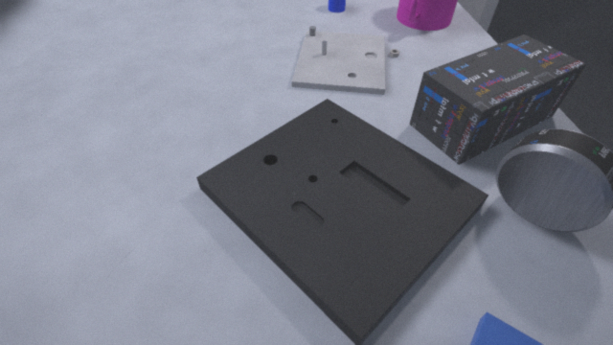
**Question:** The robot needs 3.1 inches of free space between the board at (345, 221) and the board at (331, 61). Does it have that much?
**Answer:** No

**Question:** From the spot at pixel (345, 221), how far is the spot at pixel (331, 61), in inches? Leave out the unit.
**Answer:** 10.7

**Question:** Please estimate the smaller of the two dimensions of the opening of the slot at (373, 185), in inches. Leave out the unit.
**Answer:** 0.9

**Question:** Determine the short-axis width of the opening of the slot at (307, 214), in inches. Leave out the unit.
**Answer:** 0.5

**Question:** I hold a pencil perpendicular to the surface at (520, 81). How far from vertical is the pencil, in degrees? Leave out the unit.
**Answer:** 0

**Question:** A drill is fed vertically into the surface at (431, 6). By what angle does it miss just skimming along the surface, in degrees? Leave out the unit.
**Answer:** 0

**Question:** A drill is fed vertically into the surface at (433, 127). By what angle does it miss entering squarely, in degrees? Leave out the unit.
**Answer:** 90

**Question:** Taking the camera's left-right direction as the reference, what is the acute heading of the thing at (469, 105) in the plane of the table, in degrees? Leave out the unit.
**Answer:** 31

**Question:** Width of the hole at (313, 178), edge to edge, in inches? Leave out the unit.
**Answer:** 0.4

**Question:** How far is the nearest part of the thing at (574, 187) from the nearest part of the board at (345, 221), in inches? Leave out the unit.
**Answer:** 0.5

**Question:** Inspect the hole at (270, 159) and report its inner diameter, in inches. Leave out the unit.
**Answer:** 0.6

